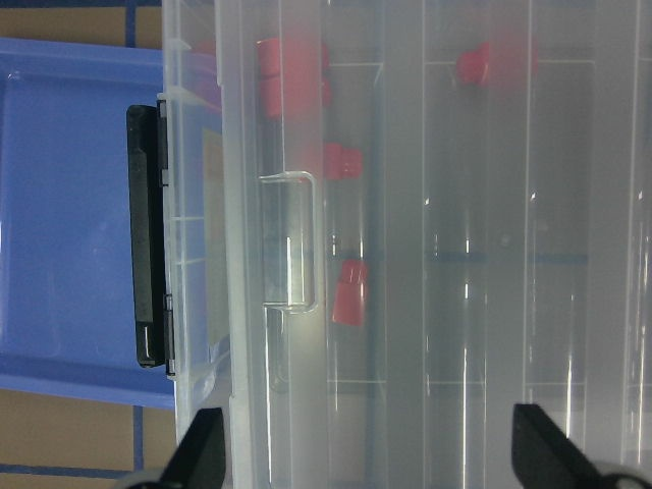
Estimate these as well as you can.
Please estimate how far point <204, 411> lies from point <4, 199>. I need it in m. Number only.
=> 0.440
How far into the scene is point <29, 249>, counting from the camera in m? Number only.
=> 0.470
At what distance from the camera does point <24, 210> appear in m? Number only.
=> 0.466
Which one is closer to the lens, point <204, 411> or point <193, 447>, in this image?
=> point <193, 447>
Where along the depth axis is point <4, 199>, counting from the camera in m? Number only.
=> 0.466
